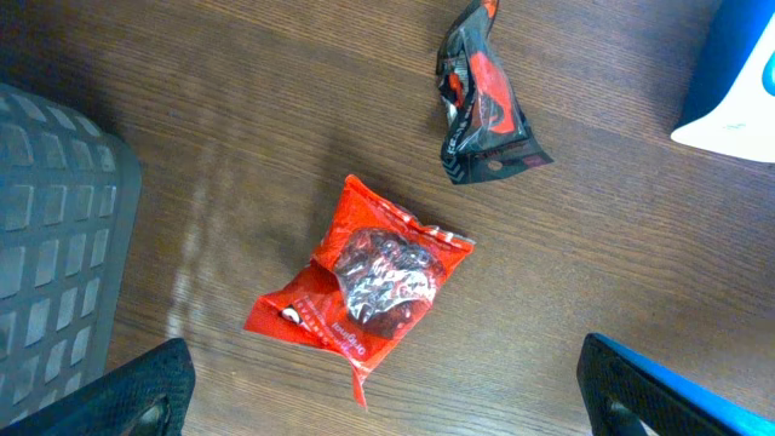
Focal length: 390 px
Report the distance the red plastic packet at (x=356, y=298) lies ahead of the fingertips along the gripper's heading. Around 15.9 centimetres
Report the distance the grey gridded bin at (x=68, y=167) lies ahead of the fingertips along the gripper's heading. Around 14.6 centimetres
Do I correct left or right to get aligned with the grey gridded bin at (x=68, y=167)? Left
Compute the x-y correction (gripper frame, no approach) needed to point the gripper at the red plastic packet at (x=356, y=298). Left: 2.2 centimetres, down: 10.4 centimetres
